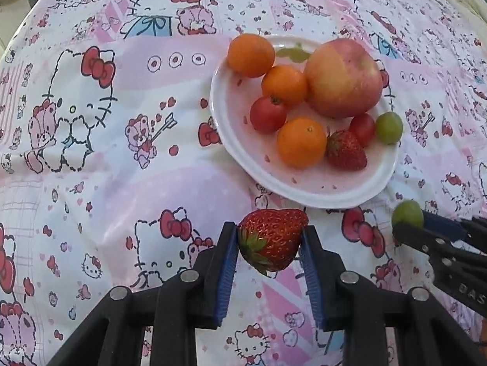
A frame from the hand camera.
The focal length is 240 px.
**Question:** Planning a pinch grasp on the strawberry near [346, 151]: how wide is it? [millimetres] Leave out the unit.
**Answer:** 34

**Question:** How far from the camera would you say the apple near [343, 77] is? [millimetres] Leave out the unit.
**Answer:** 190

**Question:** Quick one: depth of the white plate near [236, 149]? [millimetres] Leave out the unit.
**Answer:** 181

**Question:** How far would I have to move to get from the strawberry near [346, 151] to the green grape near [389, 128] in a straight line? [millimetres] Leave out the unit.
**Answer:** 58

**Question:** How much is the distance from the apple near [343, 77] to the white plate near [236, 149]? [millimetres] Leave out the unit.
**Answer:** 110

